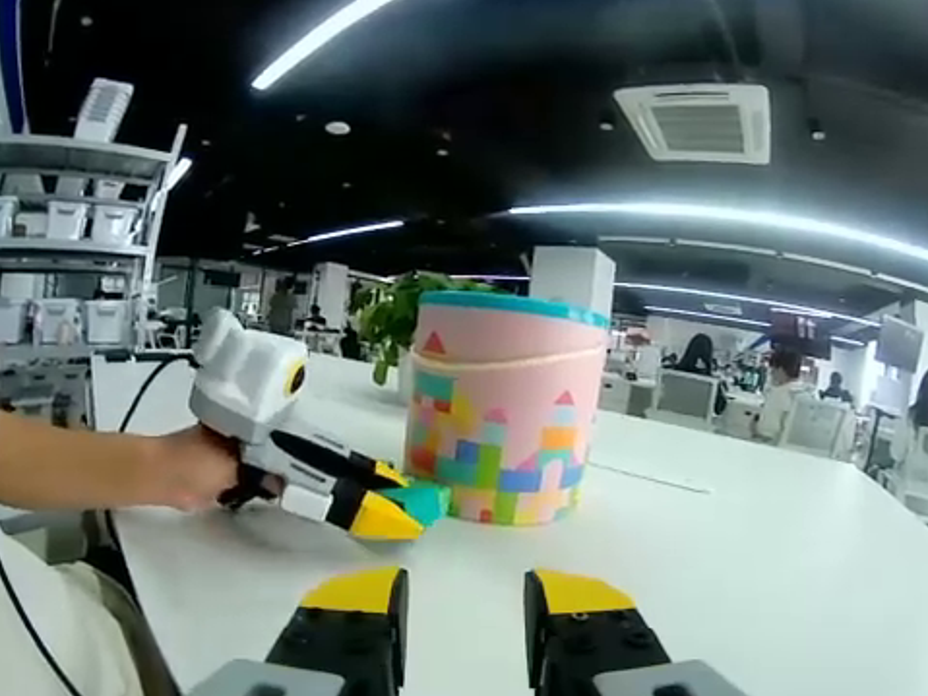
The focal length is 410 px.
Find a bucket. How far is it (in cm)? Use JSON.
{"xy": [504, 408], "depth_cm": 34.2}
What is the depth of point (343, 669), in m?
0.062
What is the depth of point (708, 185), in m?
2.770
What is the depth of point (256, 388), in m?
0.239
